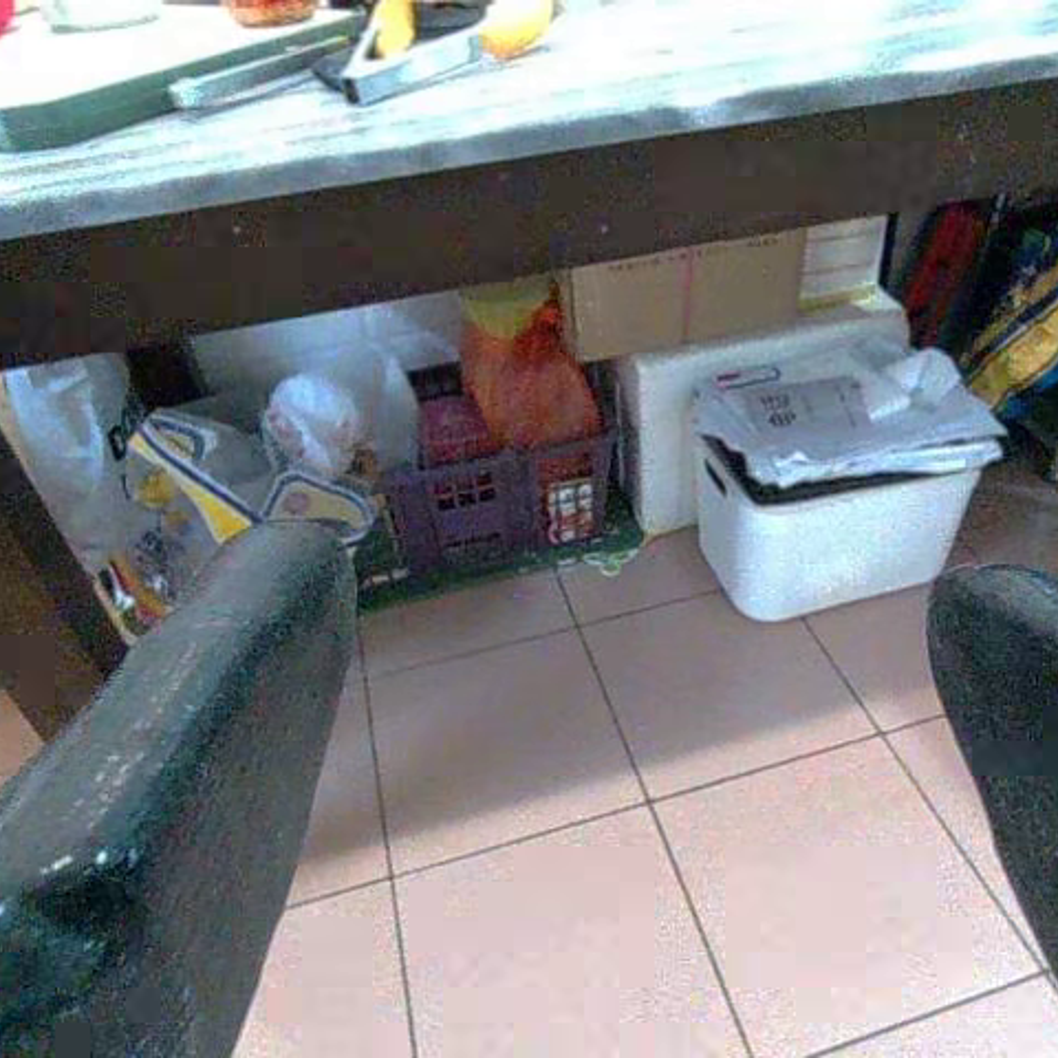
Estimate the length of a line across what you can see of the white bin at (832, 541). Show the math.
Physical size ≈ 29.8 cm
Opposite edges: (699, 526), (947, 554)
Apparent size = √((947 - 699)² + (554 - 526)²) = 250 px
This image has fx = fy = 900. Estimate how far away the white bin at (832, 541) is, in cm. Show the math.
Depth = focal length · physical size / apparent size = 900 · 29.8 / 250 = 107.3 cm
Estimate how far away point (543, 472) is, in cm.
111.3
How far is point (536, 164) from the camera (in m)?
0.48
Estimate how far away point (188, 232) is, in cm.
45.4
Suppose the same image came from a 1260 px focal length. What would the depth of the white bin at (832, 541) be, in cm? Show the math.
Depth = focal length · physical size / apparent size = 1260 · 29.8 / 250 = 150.2 cm
